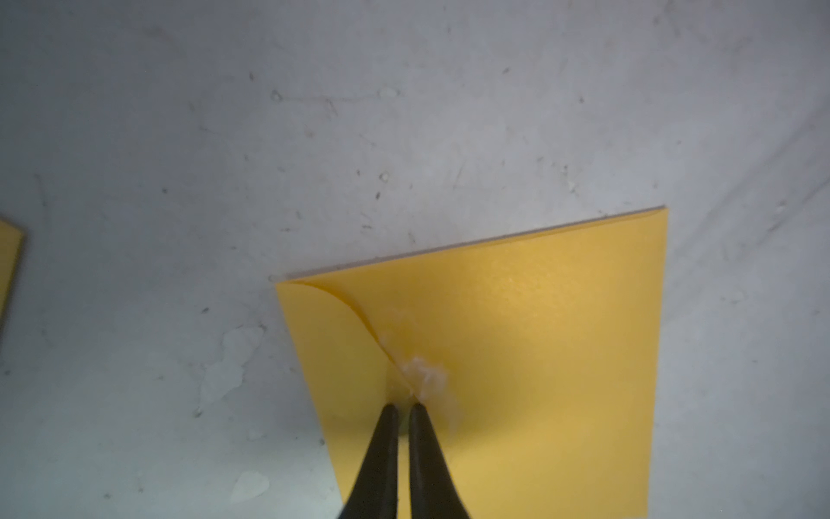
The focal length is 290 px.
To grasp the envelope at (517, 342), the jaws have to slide right.
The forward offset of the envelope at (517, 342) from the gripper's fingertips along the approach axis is 0.6 cm.
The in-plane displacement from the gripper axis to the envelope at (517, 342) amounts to 3.3 cm right and 2.6 cm up.
